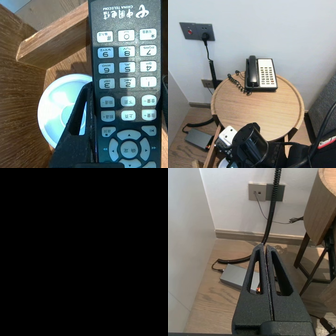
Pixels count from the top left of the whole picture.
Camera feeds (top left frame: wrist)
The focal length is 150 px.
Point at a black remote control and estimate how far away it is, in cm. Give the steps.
Position in the image: (126, 46)
Edge pixels: (93, 84), (161, 83)
Span in pixels = sqrt((161 - 93)**2 + (84 - 83)**2) = 68 px
Actual span ~ 4.4 cm
Distance from the camera = focal length * actual span / span in pixels = 150 * 4.4 / 68 = 9.7 cm
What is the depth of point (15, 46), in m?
0.146
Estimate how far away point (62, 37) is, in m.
0.152
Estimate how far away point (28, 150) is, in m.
0.171
